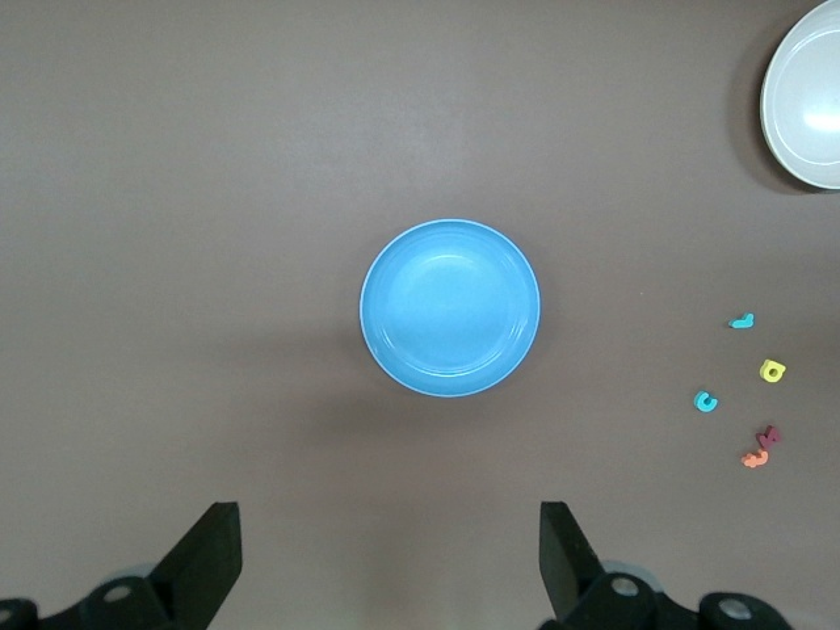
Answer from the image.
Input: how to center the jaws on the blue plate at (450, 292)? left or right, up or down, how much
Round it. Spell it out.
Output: right by four centimetres, then up by six centimetres
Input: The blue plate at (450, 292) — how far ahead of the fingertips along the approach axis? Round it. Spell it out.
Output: forty-one centimetres
